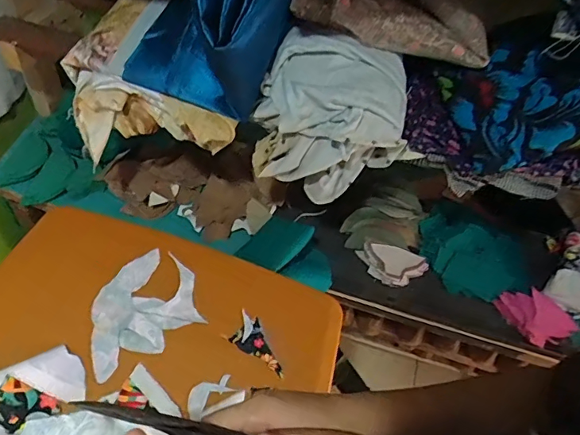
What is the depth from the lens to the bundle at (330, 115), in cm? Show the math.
Edges: (325, 33), (325, 204)
True size across the view ≈ 23.0 cm
Apparent size = 204 - 33 = 171 px
Focal length ≈ 470 px
Depth = focal length * true size / apparent size = 470 * 23.0 / 171 = 63.2 cm
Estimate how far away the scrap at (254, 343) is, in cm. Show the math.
Edges: (227, 337), (282, 374)
True size across the view ≈ 8.7 cm
Apparent size = sqrt((282 - 227)^2 + (374 - 337)^2) = 66 px
Depth = focal length * true size / apparent size = 470 * 8.7 / 66 = 62.0 cm
